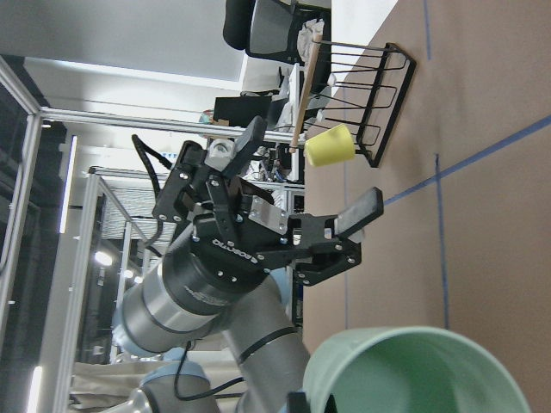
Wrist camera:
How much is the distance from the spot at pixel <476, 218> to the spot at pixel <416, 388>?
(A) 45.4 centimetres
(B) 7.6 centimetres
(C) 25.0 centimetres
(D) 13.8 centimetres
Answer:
C
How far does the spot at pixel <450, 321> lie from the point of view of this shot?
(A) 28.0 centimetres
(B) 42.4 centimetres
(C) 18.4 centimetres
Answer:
B
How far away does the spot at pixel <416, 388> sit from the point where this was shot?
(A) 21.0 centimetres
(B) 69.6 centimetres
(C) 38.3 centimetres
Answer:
A
